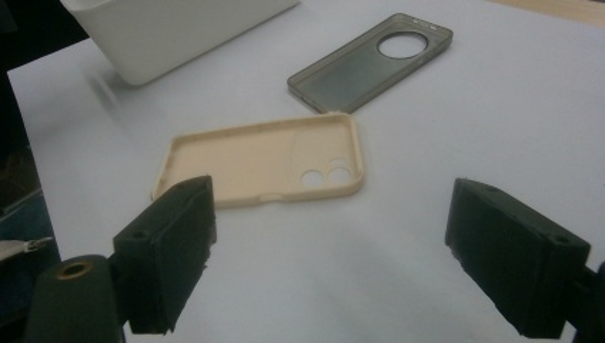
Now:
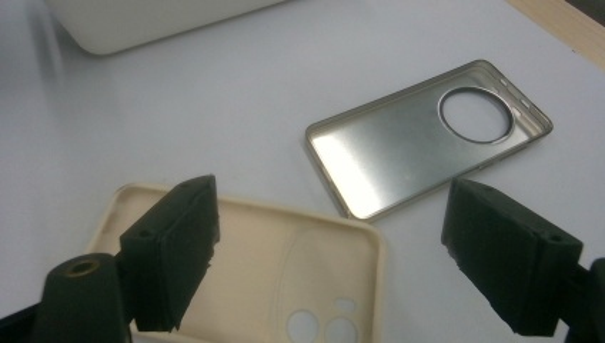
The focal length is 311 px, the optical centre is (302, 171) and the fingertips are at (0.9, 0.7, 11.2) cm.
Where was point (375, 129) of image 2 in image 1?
[335, 69]
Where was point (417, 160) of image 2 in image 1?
[367, 77]
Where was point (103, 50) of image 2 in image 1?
[144, 80]
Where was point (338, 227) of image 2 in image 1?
[322, 124]
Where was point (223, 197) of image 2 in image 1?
[240, 127]
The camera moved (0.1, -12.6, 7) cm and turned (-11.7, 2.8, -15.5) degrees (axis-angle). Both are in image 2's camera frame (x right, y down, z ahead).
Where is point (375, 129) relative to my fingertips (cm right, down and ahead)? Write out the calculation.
Same point in image 1: (335, 69)
Lens distortion: small
Without the rotation = (335, 69) rotated by (11.7, -2.8, 15.5) degrees = (359, 6)
Parallax in y = 6 − 129 = -123 px
Pixels from centre = 6 − 171 = -165 px
Depth = (focal length × move down − pixels from centre × move ahead) / parallax = (311 × (-12.6) − (-165) × 7) / (-123) = (-3918.6 − (-1155)) / (-123) = -2763.6 / (-123) = 22.5 cm
Right of the camera = (x − centre x) × depth / focal length = (375 − 302) × 22.5 / 311 = 5.3 cm
Down from the camera = (y − centre y) × depth / focal length = (129 − 171) × 22.5 / 311 = -3.0 cm
From the fingertips = (right, down, depth) − fingertips = (5.3, -3.0, 22.5) − (0.9, 0.7, 11.2) = (4.4, -3.7, 11.3) cm
Would closing now pinch that exact spot? no
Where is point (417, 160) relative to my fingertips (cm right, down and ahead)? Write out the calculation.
Same point in image 1: (367, 77)
Lens distortion: small
Without the rotation = (367, 77) rotated by (11.7, -2.8, 15.5) degrees = (389, 26)
Parallax in y = 26 − 160 = -134 px
Pixels from centre = 26 − 171 = -145 px
Depth = (focal length × move down − pixels from centre × move ahead) / parallax = (311 × (-12.6) − (-145) × 7) / (-134) = (-3918.6 − (-1015)) / (-134) = -2903.6 / (-134) = 21.7 cm
Right of the camera = (x − centre x) × depth / focal length = (417 − 302) × 21.7 / 311 = 8.0 cm
Down from the camera = (y − centre y) × depth / focal length = (160 − 171) × 21.7 / 311 = -0.8 cm
From the fingertips = (right, down, depth) − fingertips = (8.0, -0.8, 21.7) − (0.9, 0.7, 11.2) = (7.1, -1.5, 10.5) cm
Would closing now pinch that exact spot? no
